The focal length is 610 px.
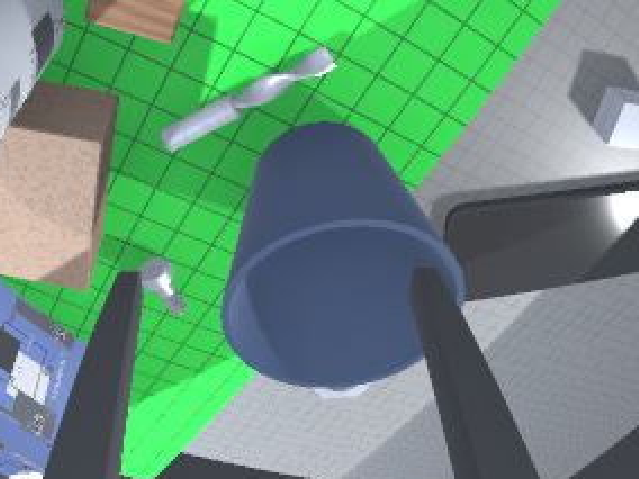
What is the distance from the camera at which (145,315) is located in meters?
0.342

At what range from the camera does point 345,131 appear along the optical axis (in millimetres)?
266

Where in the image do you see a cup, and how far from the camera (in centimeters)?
(331, 277), 29.1 centimeters

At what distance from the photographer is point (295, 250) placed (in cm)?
29.7

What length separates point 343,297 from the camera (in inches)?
11.12

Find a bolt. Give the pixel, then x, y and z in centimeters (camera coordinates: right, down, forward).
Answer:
(160, 282), at (-8.0, 2.2, 30.2)
